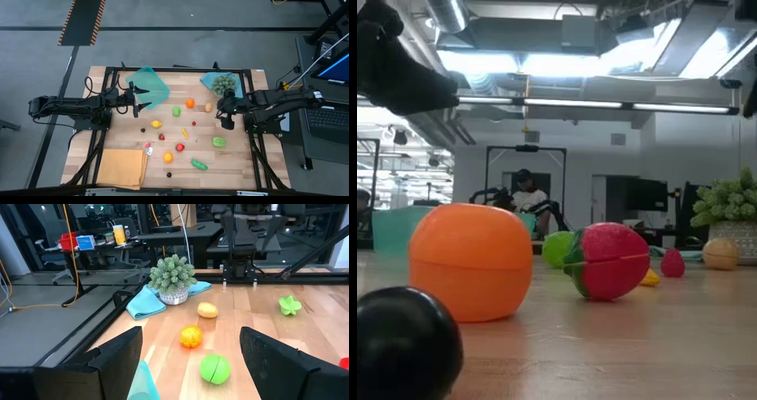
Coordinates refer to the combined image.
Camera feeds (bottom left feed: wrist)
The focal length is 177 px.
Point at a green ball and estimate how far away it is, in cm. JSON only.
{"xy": [215, 368], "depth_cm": 28.8}
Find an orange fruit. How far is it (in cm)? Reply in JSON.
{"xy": [190, 336], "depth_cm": 37.7}
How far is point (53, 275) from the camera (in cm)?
383.1
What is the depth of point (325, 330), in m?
0.395
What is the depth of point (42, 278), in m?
3.738
